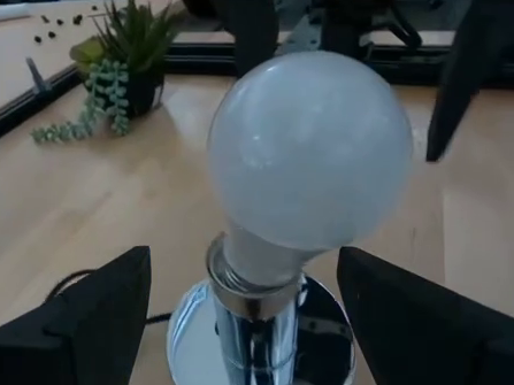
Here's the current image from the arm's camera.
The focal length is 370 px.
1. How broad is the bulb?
Approximately 48 mm.
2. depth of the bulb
Approximately 79 mm.
